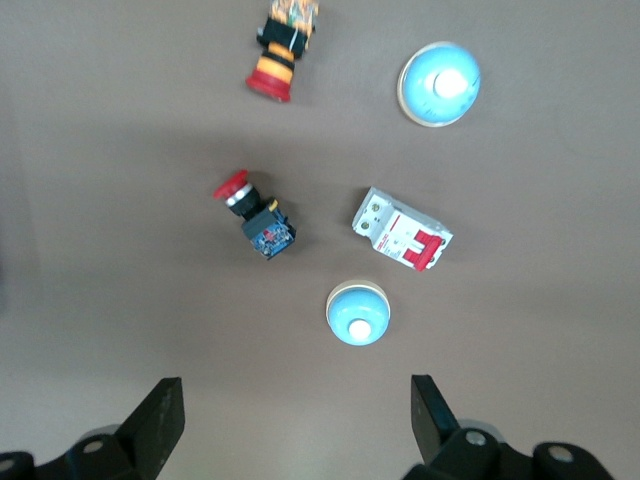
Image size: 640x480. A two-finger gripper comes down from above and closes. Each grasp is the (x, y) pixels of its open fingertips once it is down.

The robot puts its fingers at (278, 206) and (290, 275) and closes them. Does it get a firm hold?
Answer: No

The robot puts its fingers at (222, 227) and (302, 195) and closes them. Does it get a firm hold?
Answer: Yes

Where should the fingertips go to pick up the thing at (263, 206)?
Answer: [[235, 227], [286, 192]]

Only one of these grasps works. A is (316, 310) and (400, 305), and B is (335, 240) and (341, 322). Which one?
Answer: A

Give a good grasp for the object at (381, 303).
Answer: [[317, 312], [399, 304]]

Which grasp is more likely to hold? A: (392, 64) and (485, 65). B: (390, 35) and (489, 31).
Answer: A

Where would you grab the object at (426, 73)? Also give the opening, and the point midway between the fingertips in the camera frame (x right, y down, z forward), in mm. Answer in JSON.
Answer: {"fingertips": [[430, 34], [443, 135]], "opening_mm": 79, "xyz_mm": [94, -127, 316]}

